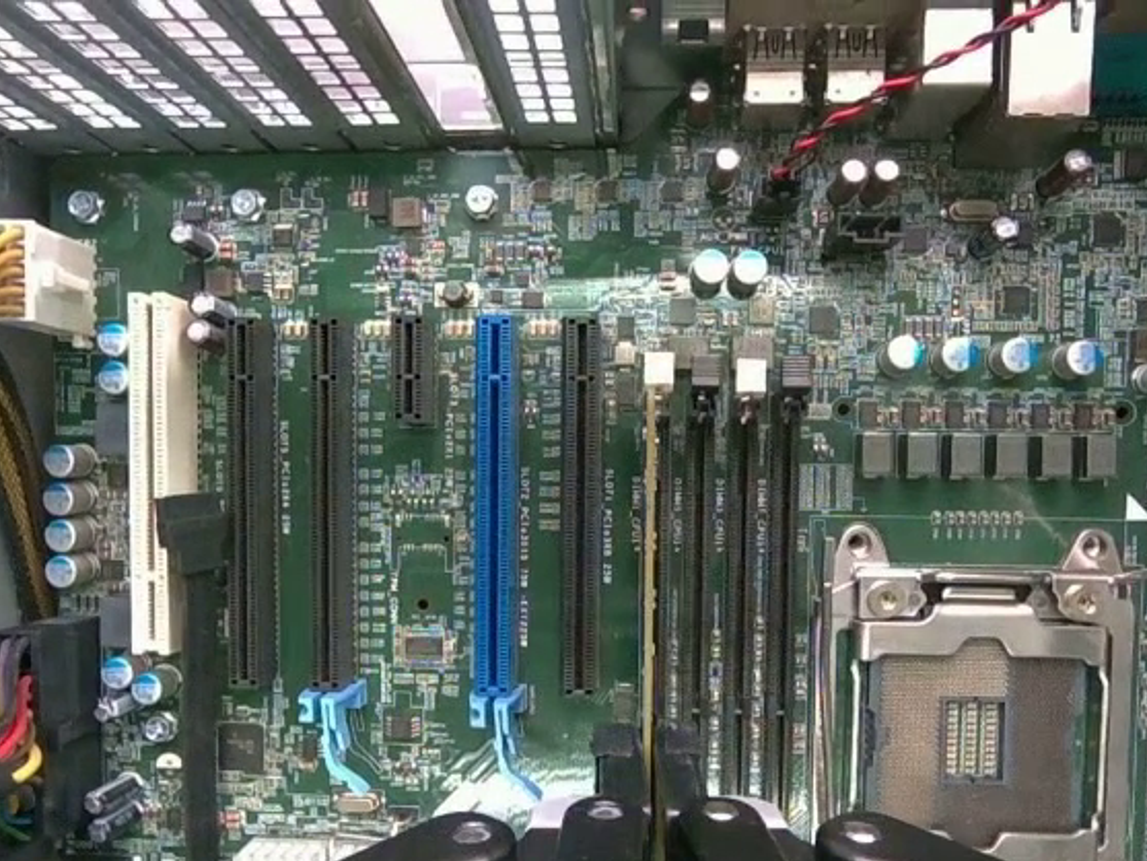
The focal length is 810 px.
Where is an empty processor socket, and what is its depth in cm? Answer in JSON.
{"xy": [972, 721], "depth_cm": 19.6}
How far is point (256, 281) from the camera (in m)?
0.200
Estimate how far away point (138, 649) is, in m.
0.191
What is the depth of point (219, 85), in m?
0.167
